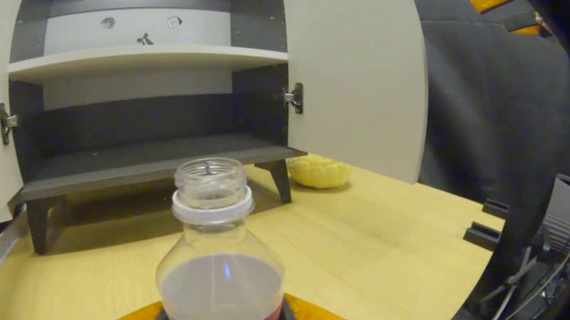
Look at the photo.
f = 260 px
How far does the camera sit from the desk located at (391,257)? Don't guess: give 'not visible' if it isn't shown.
=> 341mm
How much distance separates the camera from the bottle? Don't guess: give 'not visible' if it isn't shown.
=> 89mm
